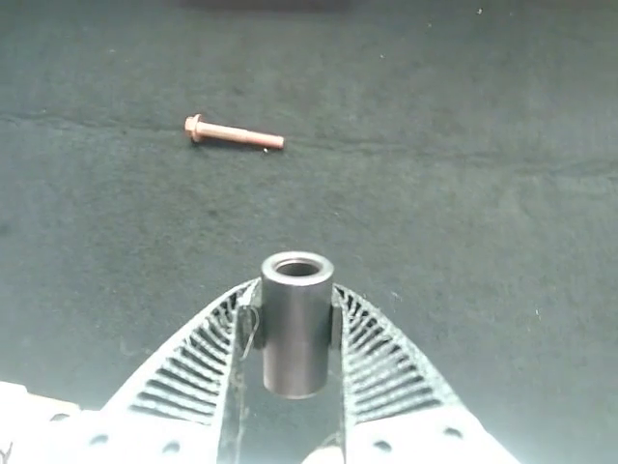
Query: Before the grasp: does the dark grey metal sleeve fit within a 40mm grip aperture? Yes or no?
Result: yes
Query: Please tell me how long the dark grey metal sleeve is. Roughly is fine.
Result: 43mm
